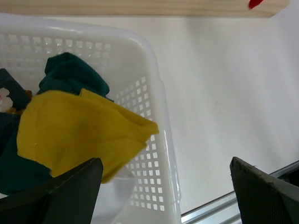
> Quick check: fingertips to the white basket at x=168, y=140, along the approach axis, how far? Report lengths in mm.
Roughly 76 mm.
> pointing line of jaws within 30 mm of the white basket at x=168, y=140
No.
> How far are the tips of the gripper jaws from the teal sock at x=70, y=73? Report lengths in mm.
Roughly 173 mm.
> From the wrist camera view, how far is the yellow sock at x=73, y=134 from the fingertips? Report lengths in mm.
Roughly 73 mm.
